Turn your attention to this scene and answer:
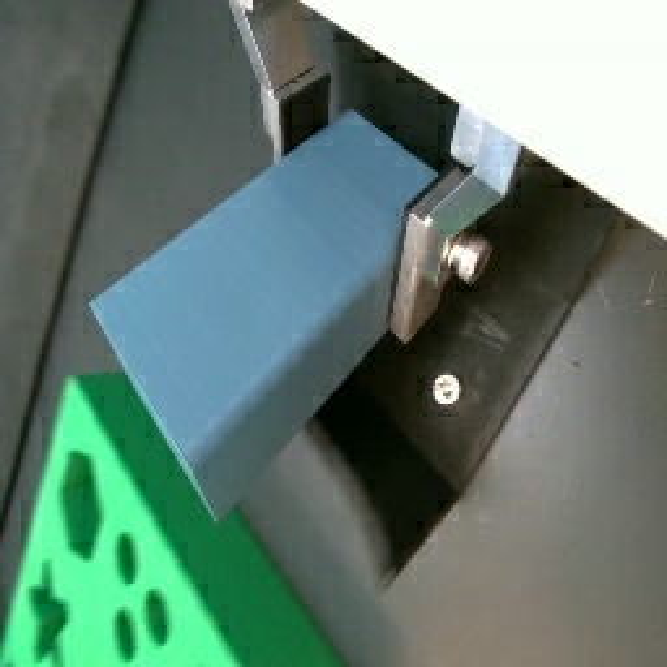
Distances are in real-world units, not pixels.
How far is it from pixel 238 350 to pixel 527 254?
111mm

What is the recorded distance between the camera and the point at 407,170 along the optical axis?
0.483ft

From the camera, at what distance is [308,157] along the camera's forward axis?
0.149m

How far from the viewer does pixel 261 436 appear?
0.114m

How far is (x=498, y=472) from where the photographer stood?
0.167m

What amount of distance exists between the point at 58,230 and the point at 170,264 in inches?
11.20

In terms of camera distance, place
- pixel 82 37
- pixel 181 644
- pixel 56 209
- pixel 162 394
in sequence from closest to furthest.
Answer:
pixel 162 394 < pixel 181 644 < pixel 82 37 < pixel 56 209

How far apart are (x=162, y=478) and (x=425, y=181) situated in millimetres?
187

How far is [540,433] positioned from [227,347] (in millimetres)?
123

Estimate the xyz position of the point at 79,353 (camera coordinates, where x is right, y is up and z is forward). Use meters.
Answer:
(-0.210, -0.011, 0.345)

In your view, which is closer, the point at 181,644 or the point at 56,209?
the point at 181,644

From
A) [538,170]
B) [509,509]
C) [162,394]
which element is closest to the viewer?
[162,394]

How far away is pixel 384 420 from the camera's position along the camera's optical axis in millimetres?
180

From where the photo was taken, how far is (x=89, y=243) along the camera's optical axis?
33.7cm

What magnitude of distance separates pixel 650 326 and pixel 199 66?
0.268 metres

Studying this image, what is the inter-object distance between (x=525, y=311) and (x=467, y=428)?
41mm

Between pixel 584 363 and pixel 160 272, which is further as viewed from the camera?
pixel 584 363

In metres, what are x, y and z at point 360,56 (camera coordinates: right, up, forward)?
(0.014, 0.087, 0.167)

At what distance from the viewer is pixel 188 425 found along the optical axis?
9.9 cm

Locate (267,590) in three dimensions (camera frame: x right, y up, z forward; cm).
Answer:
(-3.1, -10.0, 21.3)

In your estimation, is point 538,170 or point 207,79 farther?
point 207,79

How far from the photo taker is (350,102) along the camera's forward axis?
184mm

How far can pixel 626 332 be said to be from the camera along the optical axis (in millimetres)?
144
